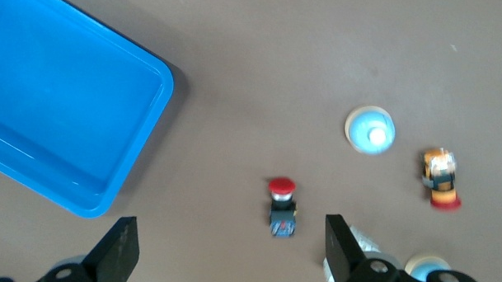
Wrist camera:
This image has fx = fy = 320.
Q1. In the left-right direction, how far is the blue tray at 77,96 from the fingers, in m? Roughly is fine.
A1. My estimate is 0.24 m to the left.

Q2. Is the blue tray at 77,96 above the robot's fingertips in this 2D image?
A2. Yes.

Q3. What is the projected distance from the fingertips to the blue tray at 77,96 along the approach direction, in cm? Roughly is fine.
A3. Still 31 cm.

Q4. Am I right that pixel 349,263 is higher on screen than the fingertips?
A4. No.

